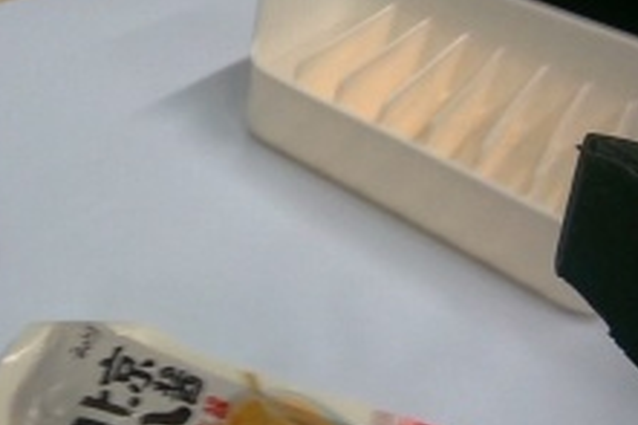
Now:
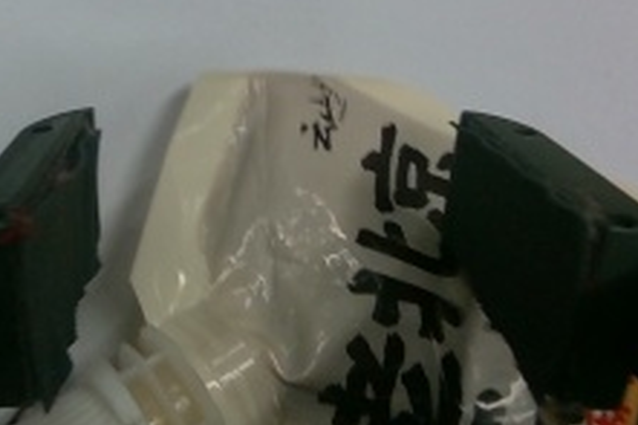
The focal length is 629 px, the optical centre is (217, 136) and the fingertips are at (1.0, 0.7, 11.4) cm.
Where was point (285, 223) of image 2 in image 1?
[50, 397]
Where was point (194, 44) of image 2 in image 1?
[29, 307]
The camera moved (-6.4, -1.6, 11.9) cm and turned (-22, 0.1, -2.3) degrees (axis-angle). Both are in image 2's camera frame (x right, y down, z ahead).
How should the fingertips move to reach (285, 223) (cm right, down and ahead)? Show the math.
Same point in image 1: (50, 397)
Lens distortion: small
Corrected for the turn = (50, 397) rotated by (22, -0.1, 2.3) degrees = (56, 136)
Disparity in x = 56 − 285 = -229 px
Pixels from centre = 56 − 217 = -161 px
Depth = (focal length × move right − pixels from centre × move ahead) ÷ disparity = (629 × (-6.4) − (-161) × 11.9) ÷ (-229) = (-4025.6 − (-1915.9)) ÷ (-229) = -2109.7 ÷ (-229) = 9.2 cm
Right of the camera = (x − centre x) × depth ÷ focal length = (285 − 217) × 9.2 ÷ 629 = 1.0 cm
Down from the camera = (y − centre y) × depth ÷ focal length = (223 − 136) × 9.2 ÷ 629 = 1.3 cm
From the fingertips = (right, down, depth) − fingertips = (1.0, 1.3, 9.2) − (1.0, 0.7, 11.4) = (0.0, 0.6, -2.2) cm
Between the fingers? yes
